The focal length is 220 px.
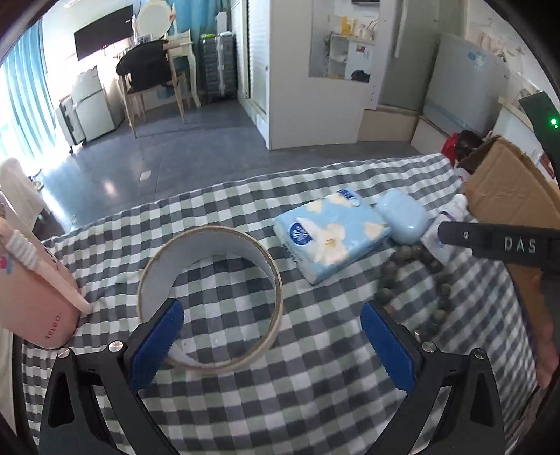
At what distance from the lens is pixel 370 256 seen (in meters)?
0.148

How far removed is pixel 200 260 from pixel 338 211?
10.2 centimetres

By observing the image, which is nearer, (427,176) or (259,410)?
(259,410)

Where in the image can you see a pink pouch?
(35,305)

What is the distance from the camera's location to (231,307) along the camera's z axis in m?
0.125

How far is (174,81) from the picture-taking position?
1.109 m

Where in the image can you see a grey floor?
[196,154]

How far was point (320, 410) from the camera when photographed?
8.8 cm

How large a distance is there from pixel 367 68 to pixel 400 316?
1320 millimetres

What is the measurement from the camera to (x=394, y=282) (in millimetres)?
134

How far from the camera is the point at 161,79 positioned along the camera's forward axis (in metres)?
1.056

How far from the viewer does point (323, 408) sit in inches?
3.49

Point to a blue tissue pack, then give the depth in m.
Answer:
(331, 236), 0.133 m

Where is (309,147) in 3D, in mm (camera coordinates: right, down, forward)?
(222, -544, 1176)

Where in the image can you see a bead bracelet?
(417, 280)

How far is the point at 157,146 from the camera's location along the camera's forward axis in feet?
4.040

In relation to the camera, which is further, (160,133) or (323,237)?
(160,133)

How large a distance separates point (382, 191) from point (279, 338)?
16.1 centimetres

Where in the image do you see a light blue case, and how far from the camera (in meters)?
[403,217], 0.148 meters

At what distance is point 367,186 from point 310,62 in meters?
0.993

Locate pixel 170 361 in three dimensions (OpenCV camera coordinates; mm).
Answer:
(-52, 62, 89)

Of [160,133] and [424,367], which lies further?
[160,133]
